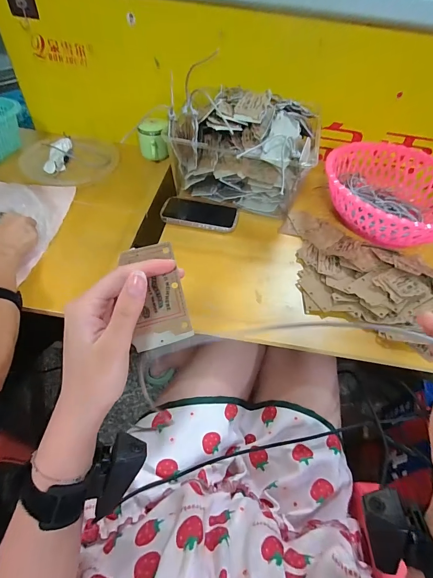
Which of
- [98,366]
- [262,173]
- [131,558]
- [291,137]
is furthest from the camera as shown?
[262,173]

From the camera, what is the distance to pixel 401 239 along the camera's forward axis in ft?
1.946

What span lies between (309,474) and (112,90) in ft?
3.187

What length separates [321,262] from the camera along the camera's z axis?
1.948 feet

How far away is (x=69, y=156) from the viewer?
0.833 m

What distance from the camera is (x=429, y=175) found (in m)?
0.725

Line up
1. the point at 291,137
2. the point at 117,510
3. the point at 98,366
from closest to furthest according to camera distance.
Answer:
1. the point at 98,366
2. the point at 117,510
3. the point at 291,137

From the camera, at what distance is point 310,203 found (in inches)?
29.09

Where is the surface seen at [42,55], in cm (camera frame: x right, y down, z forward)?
(-43.8, -58.7, 78.2)

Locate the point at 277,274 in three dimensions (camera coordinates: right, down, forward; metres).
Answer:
(0.115, -0.028, 0.586)

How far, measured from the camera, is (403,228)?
22.32 inches

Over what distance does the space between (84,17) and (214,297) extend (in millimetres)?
731

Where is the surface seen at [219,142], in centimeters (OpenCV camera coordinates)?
(0.7, -29.7, 63.3)

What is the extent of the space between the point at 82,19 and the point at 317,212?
0.706m

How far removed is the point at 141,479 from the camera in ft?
1.343

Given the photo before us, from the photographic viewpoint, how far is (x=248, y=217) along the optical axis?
2.219ft

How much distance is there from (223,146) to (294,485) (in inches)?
23.79

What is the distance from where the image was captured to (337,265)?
1.915 feet

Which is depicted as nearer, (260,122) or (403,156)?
(260,122)

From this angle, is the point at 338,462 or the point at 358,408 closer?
the point at 338,462

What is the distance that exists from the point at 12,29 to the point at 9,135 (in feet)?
0.779

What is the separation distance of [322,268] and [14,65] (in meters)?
0.940
